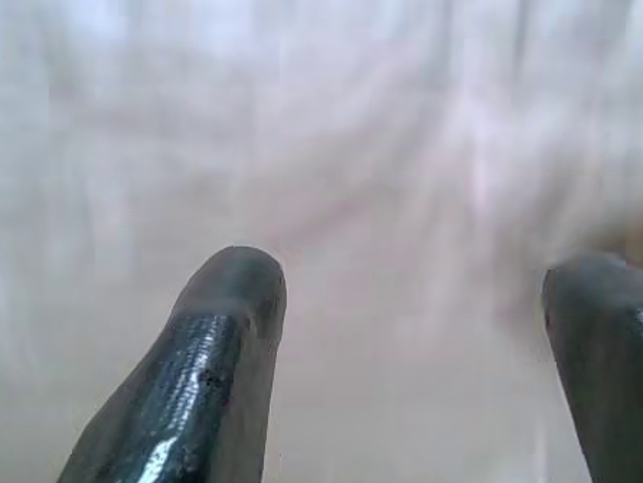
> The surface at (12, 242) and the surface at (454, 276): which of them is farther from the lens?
the surface at (12, 242)
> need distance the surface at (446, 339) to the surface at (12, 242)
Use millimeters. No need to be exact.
approximately 286 millimeters
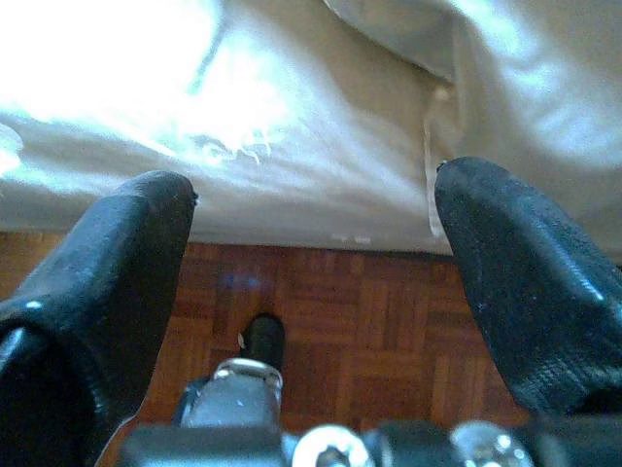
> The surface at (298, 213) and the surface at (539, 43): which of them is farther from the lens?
the surface at (298, 213)
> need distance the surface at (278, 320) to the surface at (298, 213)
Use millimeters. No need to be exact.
approximately 437 millimeters
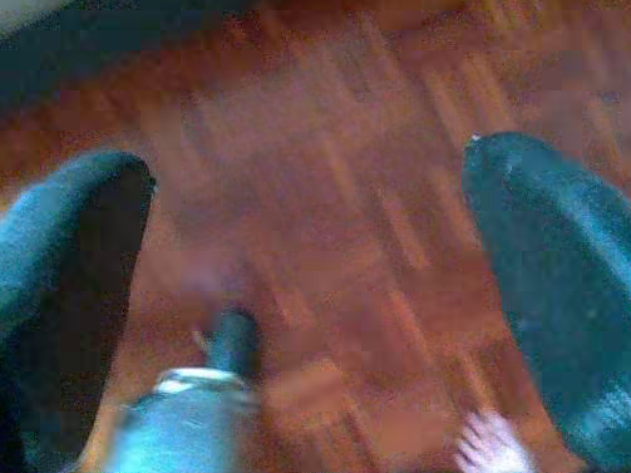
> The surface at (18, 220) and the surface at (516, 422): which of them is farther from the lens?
the surface at (516, 422)
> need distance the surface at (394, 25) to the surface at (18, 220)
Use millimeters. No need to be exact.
approximately 666 millimeters
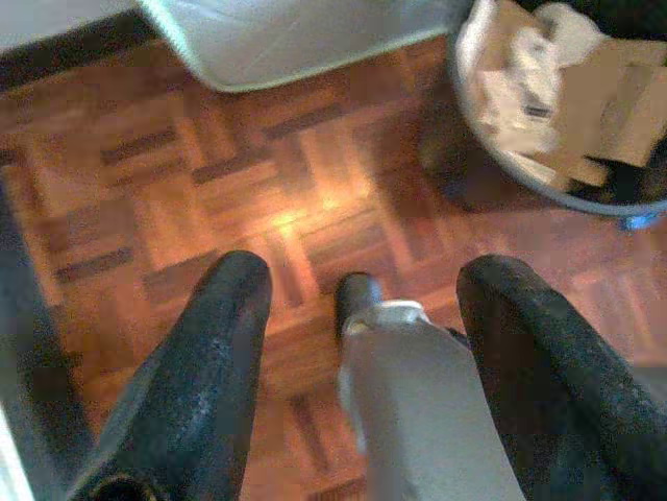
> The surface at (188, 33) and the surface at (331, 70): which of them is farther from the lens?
the surface at (331, 70)
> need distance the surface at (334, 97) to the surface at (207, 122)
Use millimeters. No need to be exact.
approximately 194 millimeters
